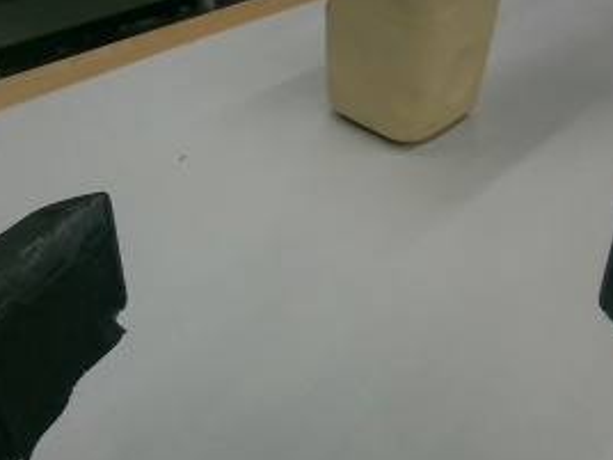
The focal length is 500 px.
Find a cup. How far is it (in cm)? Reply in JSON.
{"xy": [415, 44], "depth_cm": 26.0}
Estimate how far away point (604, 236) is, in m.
0.251
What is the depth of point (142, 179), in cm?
28.8
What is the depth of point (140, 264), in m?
0.240
